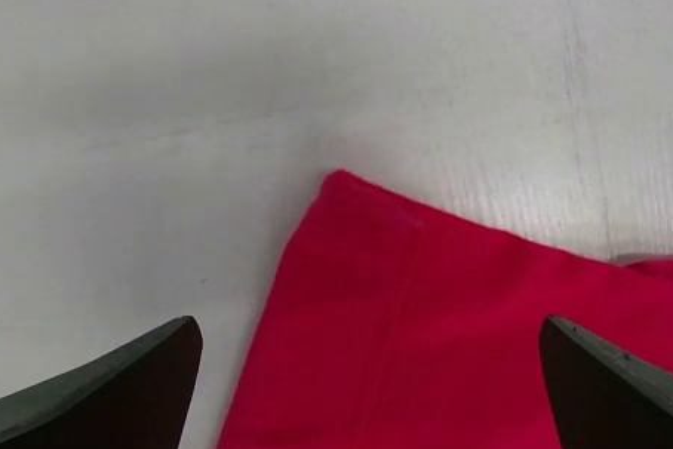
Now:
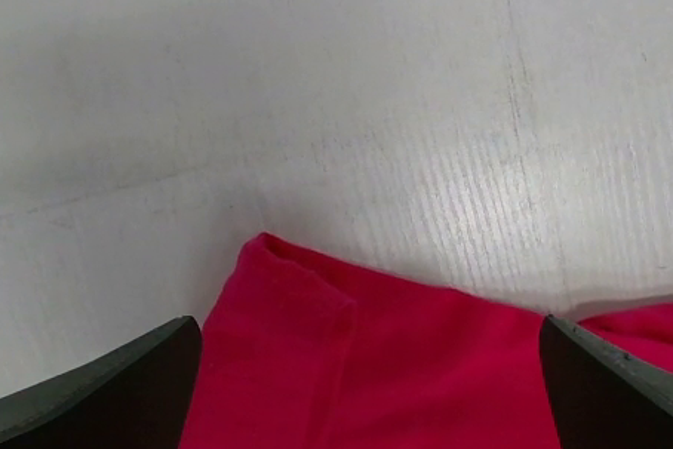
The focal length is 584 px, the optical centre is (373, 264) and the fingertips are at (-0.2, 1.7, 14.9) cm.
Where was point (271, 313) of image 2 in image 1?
[344, 240]
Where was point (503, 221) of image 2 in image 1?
[553, 173]
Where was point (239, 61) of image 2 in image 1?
[331, 19]
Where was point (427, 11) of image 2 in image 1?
out of view
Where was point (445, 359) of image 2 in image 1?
[496, 293]
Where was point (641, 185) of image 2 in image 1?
out of view
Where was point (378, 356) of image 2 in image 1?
[436, 286]
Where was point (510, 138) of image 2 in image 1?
[563, 100]
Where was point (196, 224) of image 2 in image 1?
[284, 159]
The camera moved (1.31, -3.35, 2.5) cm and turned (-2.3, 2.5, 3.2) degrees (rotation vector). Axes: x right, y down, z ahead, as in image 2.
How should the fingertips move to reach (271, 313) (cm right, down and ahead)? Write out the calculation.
Match in image 1: (344, 240)
Lens distortion: small
With the camera's turn undone = (344, 240) rotated by (2.3, -2.5, -3.2) degrees = (316, 219)
Shift in y = 219 − 313 = -94 px
Pixels from centre = 219 − 264 = -45 px
Depth = (focal length × move down − pixels from centre × move ahead) ÷ shift = (584 × (-3.35) − (-45) × 2.5) ÷ (-94) = (-1956.4 − (-112.5)) ÷ (-94) = -1843.9 ÷ (-94) = 19.6 cm
Right of the camera = (x − centre x) × depth ÷ focal length = (271 − 373) × 19.6 ÷ 584 = -3.4 cm
Down from the camera = (y − centre y) × depth ÷ focal length = (313 − 264) × 19.6 ÷ 584 = 1.6 cm
From the fingertips = (right, down, depth) − fingertips = (-3.4, 1.6, 19.6) − (-0.2, 1.7, 14.9) = (-3.2, -0.1, 4.7) cm
Would closing now pinch that exact spot? no
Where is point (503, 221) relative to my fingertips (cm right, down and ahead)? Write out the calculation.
Match in image 1: (553, 173)
Lens distortion: small
With the camera's turn undone = (553, 173) rotated by (2.3, -2.5, -3.2) degrees = (521, 141)
Shift in y = 141 − 221 = -80 px
Pixels from centre = 141 − 264 = -123 px
Depth = (focal length × move down − pixels from centre × move ahead) ÷ shift = (584 × (-3.35) − (-123) × 2.5) ÷ (-80) = (-1956.4 − (-307.5)) ÷ (-80) = -1648.9 ÷ (-80) = 20.6 cm
Right of the camera = (x − centre x) × depth ÷ focal length = (503 − 373) × 20.6 ÷ 584 = 4.6 cm
Down from the camera = (y − centre y) × depth ÷ focal length = (221 − 264) × 20.6 ÷ 584 = -1.5 cm
From the fingertips = (right, down, depth) − fingertips = (4.6, -1.5, 20.6) − (-0.2, 1.7, 14.9) = (4.8, -3.2, 5.7) cm
Would closing now pinch that exact spot? no
